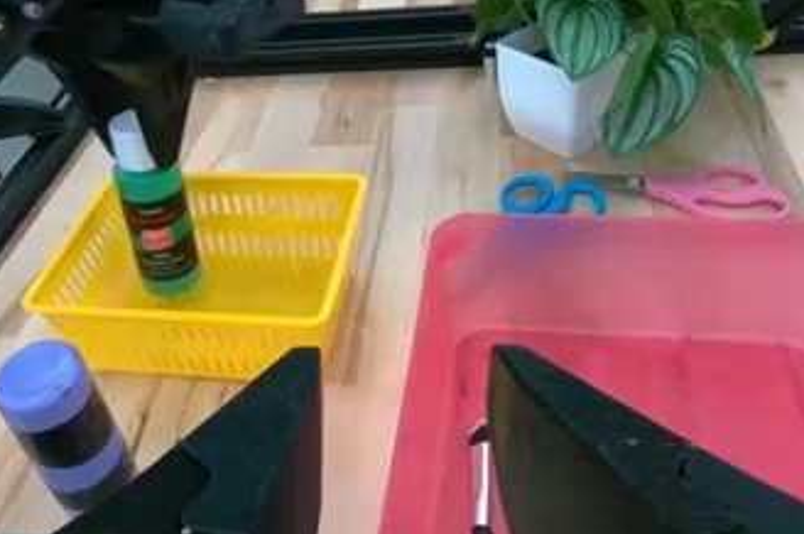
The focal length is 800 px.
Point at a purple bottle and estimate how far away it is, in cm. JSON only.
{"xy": [52, 407], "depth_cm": 27.7}
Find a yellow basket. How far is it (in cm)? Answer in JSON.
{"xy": [275, 219], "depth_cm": 46.1}
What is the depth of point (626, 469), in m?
0.069
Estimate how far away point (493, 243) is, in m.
0.376
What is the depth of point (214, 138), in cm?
59.0
